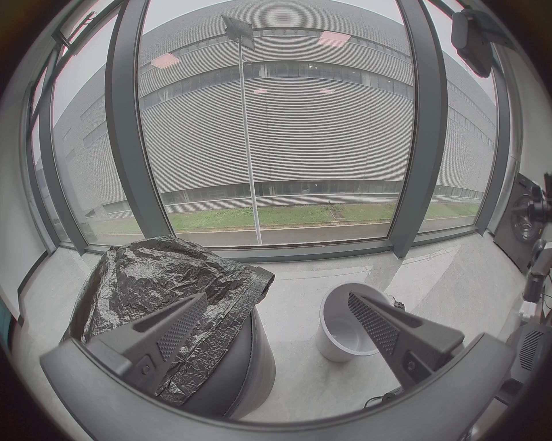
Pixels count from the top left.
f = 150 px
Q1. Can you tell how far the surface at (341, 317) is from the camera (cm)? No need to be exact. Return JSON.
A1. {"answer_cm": 48}

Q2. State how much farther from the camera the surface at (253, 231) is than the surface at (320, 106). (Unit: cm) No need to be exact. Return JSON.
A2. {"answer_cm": 29}

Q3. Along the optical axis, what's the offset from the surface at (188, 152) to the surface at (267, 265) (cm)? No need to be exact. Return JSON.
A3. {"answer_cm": 22}

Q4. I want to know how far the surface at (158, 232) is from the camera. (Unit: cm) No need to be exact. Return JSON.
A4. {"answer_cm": 64}

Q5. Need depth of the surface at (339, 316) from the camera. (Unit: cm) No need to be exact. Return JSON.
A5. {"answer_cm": 47}

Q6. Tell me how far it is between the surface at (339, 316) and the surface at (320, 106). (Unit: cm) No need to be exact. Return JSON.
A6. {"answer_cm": 84}

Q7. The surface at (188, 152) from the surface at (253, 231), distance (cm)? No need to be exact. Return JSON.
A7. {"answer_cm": 51}

